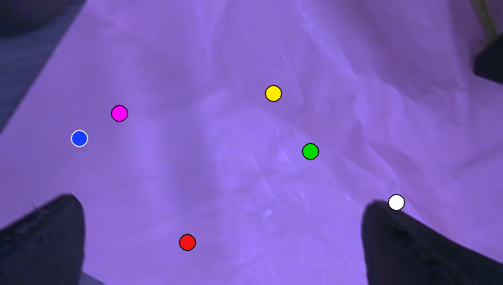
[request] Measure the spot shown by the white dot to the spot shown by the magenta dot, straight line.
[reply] approx. 17.9 cm
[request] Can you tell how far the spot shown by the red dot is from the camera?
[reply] approx. 32.8 cm
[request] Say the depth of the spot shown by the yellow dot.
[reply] approx. 33.9 cm
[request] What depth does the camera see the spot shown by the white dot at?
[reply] approx. 35.4 cm
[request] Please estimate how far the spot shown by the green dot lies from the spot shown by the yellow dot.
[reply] approx. 4.1 cm
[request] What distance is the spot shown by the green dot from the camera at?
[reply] approx. 34.4 cm
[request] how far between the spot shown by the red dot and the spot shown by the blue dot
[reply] approx. 8.7 cm
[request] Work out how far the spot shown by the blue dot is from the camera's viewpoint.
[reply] approx. 31.6 cm
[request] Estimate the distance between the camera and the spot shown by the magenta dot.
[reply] approx. 32.2 cm
